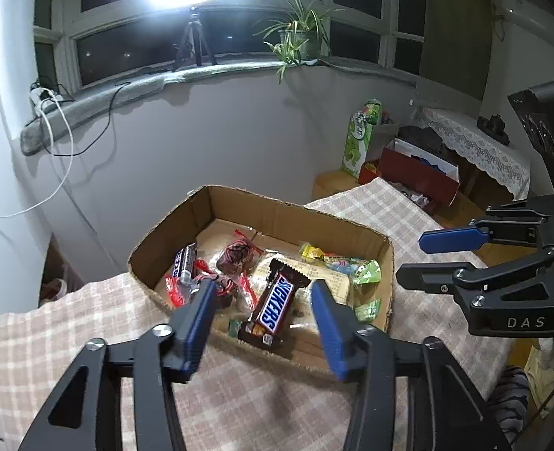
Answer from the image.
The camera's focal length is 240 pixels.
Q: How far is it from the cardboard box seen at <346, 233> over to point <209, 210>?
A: ~7.7 inches
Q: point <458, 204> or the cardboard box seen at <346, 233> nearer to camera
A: the cardboard box seen at <346, 233>
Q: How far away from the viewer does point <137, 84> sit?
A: ~16.3 inches
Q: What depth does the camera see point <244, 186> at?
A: ~30.6 inches
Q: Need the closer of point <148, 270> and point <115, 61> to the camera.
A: point <148, 270>
